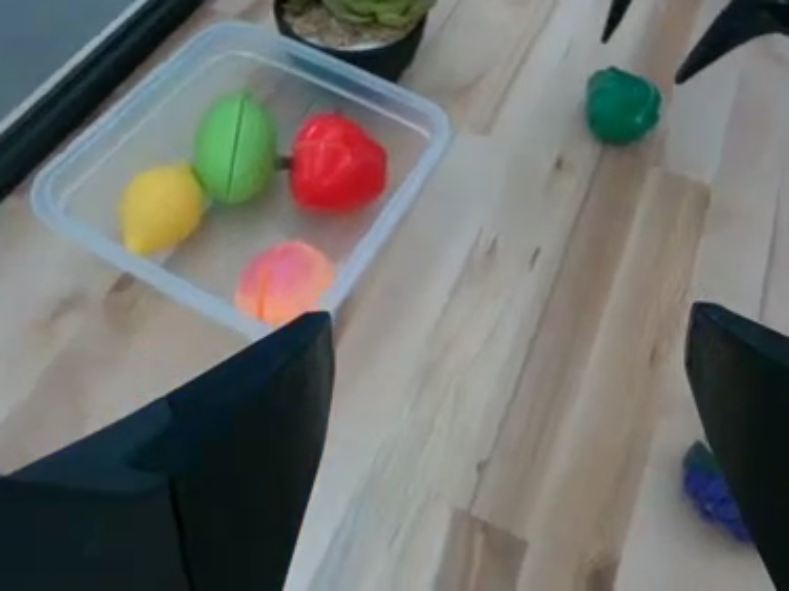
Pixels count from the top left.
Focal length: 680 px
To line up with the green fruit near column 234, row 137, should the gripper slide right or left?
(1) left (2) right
(1) left
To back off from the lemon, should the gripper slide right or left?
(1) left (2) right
(2) right
